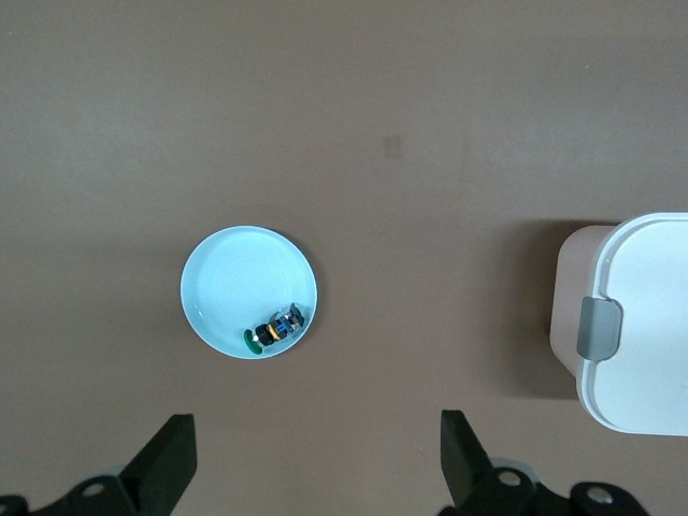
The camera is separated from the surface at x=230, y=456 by 62.5 cm.
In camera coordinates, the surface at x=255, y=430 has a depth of 61.7 cm.
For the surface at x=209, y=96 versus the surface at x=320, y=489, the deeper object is the surface at x=320, y=489.
